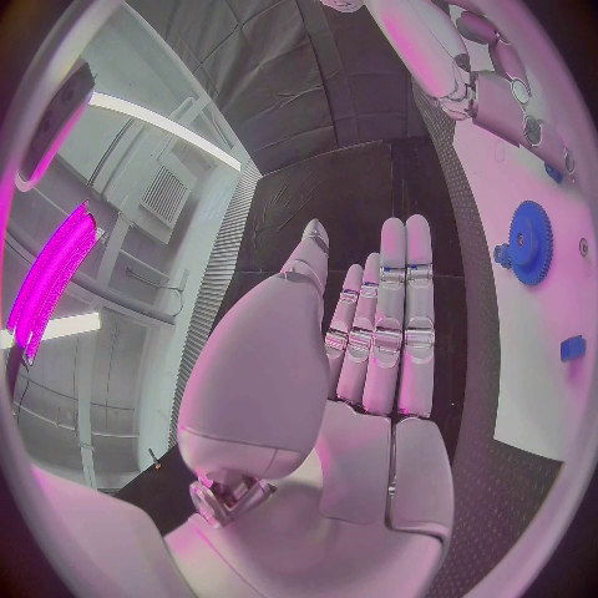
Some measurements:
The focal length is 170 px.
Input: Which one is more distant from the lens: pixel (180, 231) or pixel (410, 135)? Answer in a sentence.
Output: That's pixel (180, 231).
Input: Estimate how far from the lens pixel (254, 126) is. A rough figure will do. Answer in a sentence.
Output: The depth is 0.94 m.
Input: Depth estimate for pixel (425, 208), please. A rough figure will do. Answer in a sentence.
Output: Pixel (425, 208) sits about 0.64 m away.
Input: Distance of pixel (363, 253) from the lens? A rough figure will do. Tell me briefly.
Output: 0.73 m.
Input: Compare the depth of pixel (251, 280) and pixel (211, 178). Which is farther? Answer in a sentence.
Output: Pixel (211, 178) is more distant.
